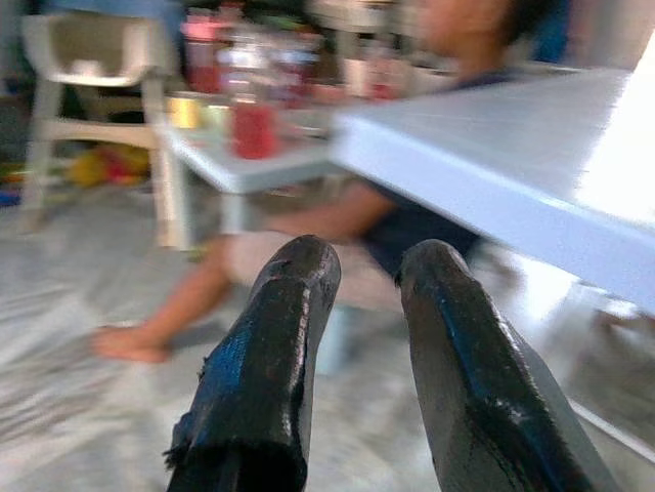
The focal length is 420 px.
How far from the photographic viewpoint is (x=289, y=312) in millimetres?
66

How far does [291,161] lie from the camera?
98.5 centimetres

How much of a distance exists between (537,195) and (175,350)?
1.009m

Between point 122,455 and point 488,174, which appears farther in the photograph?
point 122,455

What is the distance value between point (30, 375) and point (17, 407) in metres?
0.083

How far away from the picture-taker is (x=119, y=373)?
1001mm

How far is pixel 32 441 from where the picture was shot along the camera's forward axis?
863mm

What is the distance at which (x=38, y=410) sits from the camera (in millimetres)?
914

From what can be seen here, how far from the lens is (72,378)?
983 millimetres

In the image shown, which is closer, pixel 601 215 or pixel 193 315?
pixel 601 215

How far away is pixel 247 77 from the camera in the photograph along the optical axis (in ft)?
2.953

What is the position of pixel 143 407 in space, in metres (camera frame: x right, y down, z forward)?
(-0.411, 0.373, 0.931)

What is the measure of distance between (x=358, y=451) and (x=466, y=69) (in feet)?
2.741

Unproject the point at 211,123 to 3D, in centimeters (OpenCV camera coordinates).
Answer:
(-31.6, -32.4, 113.9)

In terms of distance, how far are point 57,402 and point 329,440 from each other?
614 mm

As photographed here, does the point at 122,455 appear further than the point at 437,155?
Yes

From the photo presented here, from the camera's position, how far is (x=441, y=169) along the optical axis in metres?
0.318

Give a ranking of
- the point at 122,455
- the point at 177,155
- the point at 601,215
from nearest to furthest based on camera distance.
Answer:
the point at 601,215
the point at 122,455
the point at 177,155

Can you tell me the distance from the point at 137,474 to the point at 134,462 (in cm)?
2.5

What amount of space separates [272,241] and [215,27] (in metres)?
0.644

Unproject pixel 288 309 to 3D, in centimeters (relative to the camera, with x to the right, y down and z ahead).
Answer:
(-0.6, 1.1, 6.6)

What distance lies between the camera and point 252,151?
3.172 ft

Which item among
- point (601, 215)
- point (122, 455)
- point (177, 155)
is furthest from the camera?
point (177, 155)
